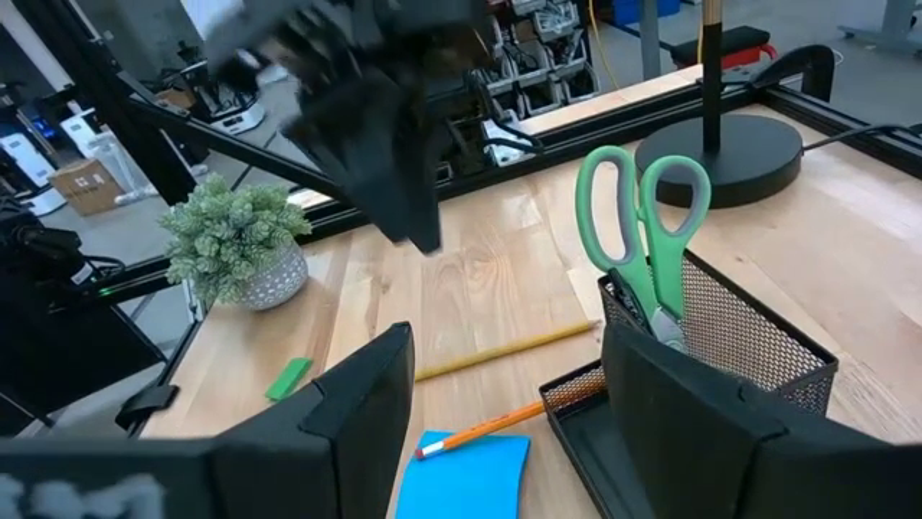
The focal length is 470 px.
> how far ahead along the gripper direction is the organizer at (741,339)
4.4 inches.
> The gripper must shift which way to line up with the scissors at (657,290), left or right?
Right.
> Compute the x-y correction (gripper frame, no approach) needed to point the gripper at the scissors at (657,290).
Right by 3.8 inches and down by 1.9 inches.
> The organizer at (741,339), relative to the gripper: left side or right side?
Right.
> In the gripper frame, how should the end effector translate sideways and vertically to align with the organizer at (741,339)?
Right by 5.1 inches and down by 2.5 inches.
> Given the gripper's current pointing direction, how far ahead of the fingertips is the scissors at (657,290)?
5.4 inches.
